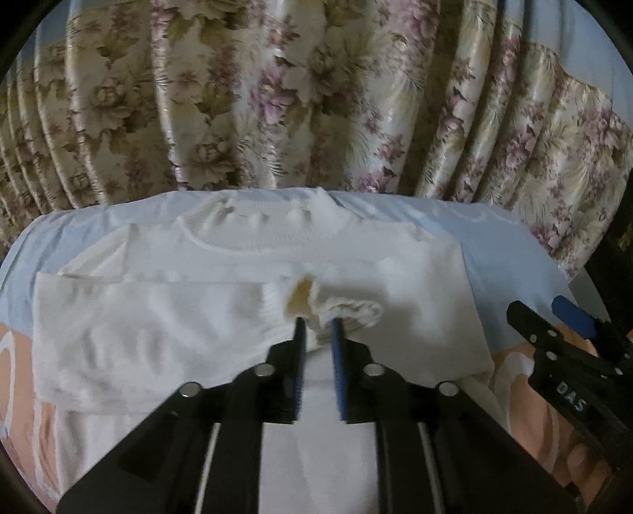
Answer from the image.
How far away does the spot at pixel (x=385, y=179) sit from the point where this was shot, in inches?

17.9 inches

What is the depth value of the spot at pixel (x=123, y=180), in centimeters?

41.2 centimeters

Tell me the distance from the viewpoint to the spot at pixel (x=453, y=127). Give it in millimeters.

370 millimeters

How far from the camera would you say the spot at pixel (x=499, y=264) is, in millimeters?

251 millimeters

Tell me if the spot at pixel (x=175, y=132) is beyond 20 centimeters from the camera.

Yes

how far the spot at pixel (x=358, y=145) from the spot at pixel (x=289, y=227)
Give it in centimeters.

31.3 centimeters

